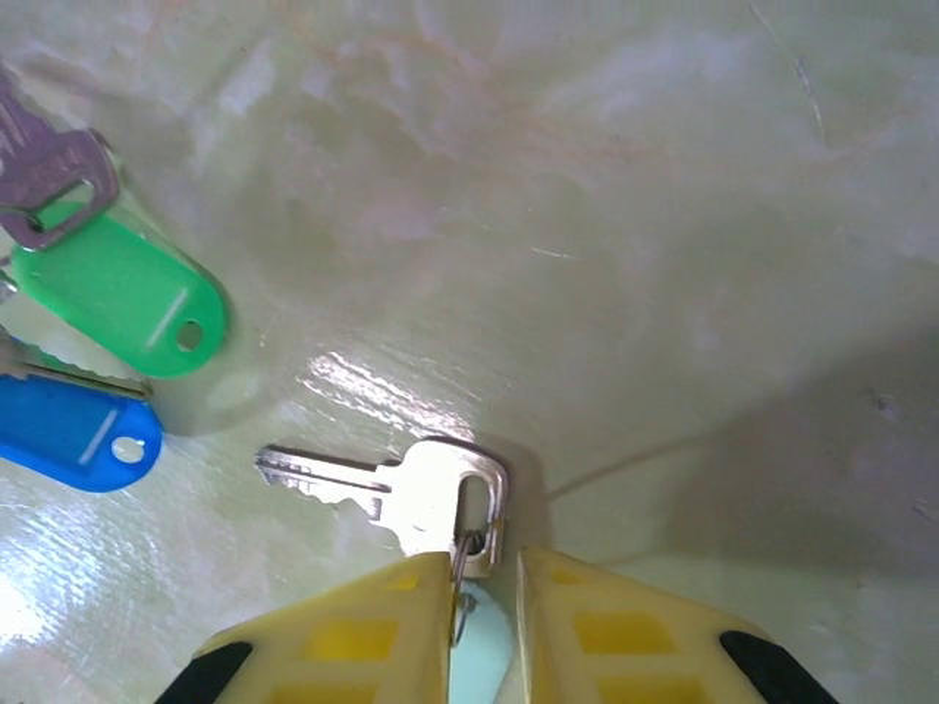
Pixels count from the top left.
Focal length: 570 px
Where's the green tag near (115, 285) relative to you, gripper frame, all three ways in m? A rough figure will do. Digits only. Use signs: + is right and down and forward.
[-0.07, -0.04, 0.04]

Is the blue tag near (60, 431) to the gripper's left or to its right?
left

Tell me whether the blue tag near (60, 431) is above or below the gripper axis in the wrist view, and how far. Report lengths in m. A rough figure will do. Digits only. Use signs: + is down.
-0.01

How far away does the blue tag near (60, 431) sit from the point where this was shot in m? A rough figure will do. Digits only.
0.11

